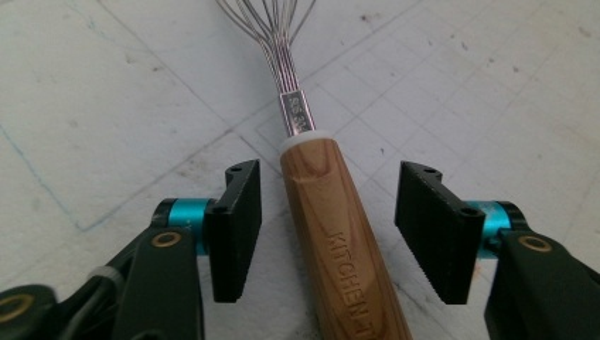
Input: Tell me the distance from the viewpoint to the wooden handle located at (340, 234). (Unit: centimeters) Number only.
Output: 9.3
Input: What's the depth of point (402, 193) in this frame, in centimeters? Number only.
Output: 9.3
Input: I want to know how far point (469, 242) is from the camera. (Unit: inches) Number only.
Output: 2.7
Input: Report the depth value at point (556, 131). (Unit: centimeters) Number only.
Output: 15.2
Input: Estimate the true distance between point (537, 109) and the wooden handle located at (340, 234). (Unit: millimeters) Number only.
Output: 138
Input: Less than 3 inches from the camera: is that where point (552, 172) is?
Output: Nope
